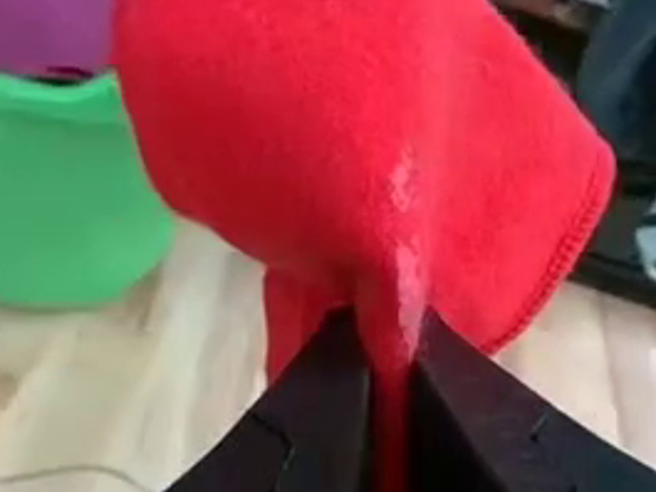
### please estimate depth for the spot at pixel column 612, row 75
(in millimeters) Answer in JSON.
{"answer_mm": 152}

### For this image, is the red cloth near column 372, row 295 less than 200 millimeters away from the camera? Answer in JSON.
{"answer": true}

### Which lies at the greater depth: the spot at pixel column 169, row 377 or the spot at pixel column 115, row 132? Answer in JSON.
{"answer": "spot at pixel column 169, row 377"}

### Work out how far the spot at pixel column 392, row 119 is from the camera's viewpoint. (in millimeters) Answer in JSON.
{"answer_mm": 94}

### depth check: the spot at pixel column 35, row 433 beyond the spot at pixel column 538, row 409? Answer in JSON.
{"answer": true}

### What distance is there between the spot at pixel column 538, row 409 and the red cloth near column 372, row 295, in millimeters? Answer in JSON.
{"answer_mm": 25}

